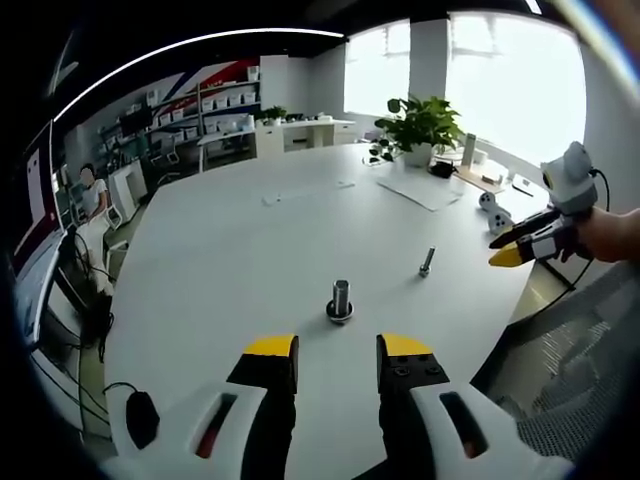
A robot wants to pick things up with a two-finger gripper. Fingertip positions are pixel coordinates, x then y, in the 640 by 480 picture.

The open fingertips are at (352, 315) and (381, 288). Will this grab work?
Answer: No

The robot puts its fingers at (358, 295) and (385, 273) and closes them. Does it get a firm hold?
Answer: No

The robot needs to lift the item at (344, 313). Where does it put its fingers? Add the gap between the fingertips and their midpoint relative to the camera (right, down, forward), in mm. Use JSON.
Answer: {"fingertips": [[324, 301], [356, 302]], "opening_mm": 41, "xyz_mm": [9, 75, 262]}

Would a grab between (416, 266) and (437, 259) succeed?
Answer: Yes

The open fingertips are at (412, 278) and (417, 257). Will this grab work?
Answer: No

